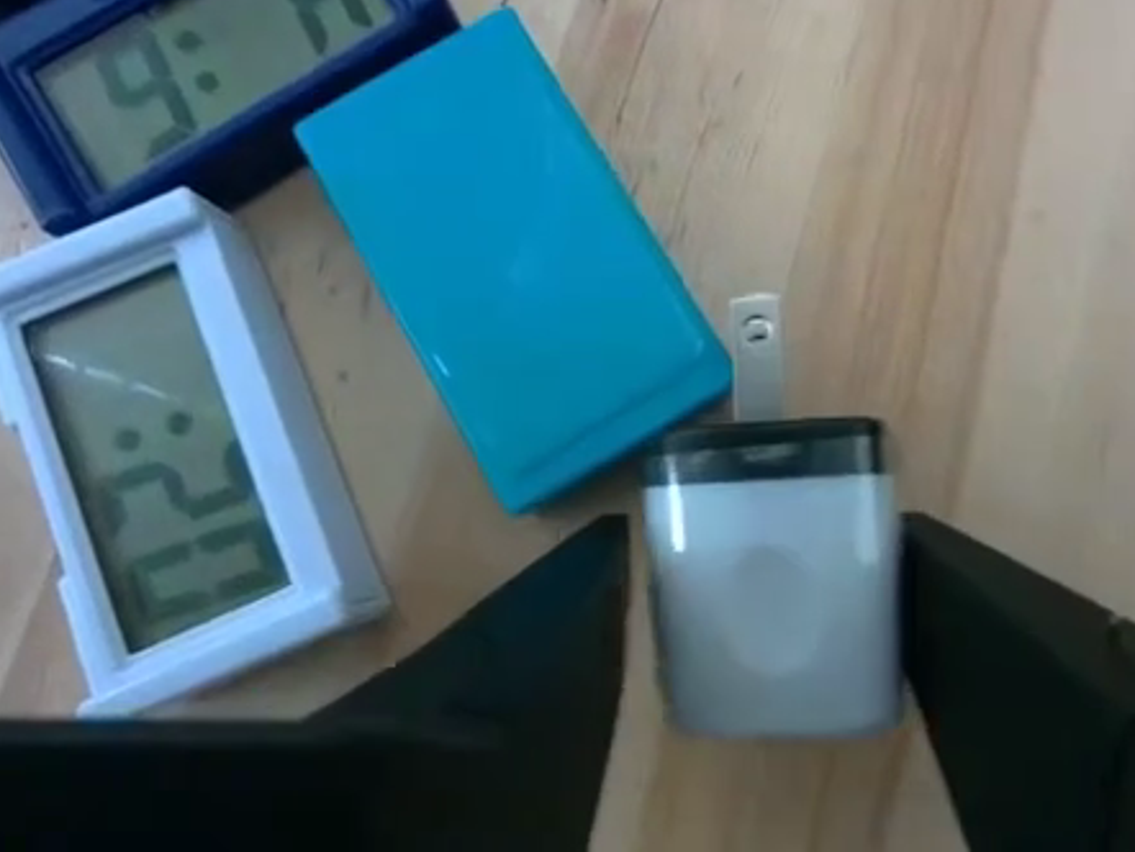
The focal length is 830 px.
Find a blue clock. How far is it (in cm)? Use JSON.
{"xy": [199, 44], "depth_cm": 11.6}
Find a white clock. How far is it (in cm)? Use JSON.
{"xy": [186, 452], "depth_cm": 10.7}
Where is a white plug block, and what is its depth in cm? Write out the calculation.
Pixel: (766, 568)
Opposite edges: (645, 519), (897, 512)
Size in the image = sqrt((897 - 645)^2 + (519 - 512)^2) = 252 px
True size: about 2.8 cm
Depth = focal length * true size / size in the image = 830 * 2.8 / 252 = 9.2 cm
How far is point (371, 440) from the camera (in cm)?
12.0
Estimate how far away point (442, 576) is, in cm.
11.7
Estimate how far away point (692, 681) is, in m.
0.093
